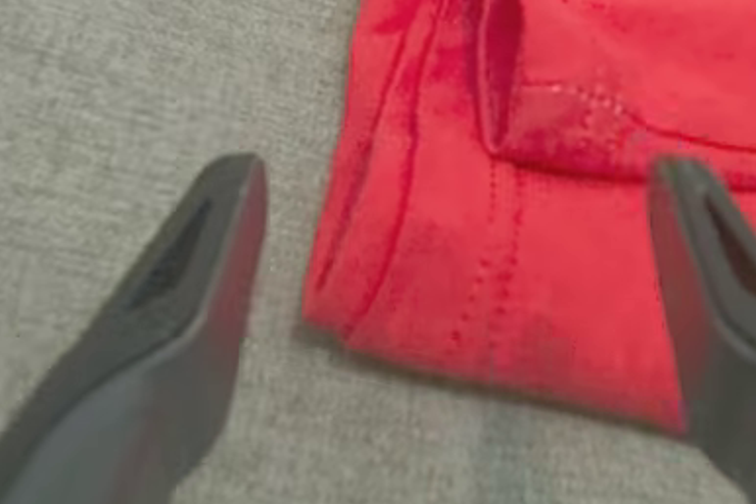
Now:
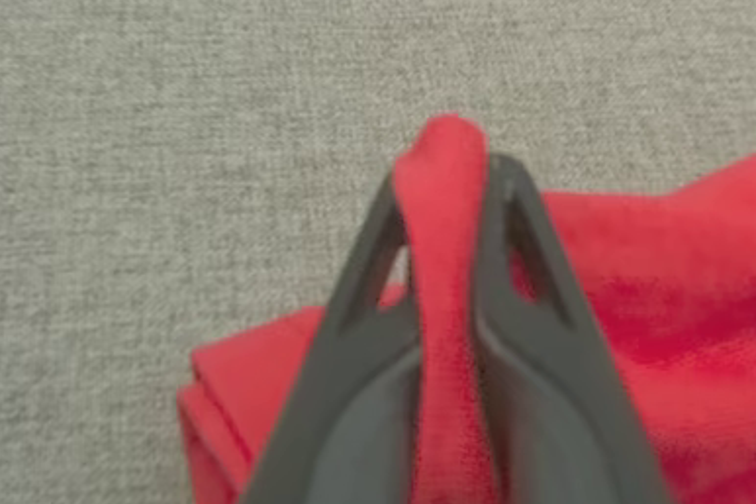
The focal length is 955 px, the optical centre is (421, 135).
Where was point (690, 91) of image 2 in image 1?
hidden
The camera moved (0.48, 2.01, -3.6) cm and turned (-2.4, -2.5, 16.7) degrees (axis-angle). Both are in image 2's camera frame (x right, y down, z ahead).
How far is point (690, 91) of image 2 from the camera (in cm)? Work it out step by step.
Match in image 1: hidden, so can't triangulate
Depth ≈ 17.7 cm
